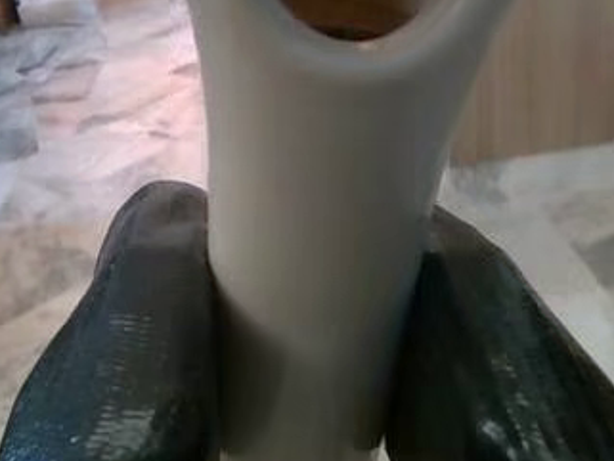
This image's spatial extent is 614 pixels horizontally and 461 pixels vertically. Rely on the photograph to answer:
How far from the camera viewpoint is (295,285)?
7.0cm

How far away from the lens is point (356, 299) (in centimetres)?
7.2

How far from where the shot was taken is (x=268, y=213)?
66 millimetres

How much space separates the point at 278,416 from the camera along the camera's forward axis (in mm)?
81

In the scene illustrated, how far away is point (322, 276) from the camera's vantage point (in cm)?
6.9

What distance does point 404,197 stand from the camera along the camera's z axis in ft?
0.22

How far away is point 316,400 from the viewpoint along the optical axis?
0.263 feet

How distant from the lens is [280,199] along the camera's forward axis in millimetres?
65

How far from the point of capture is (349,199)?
0.213ft
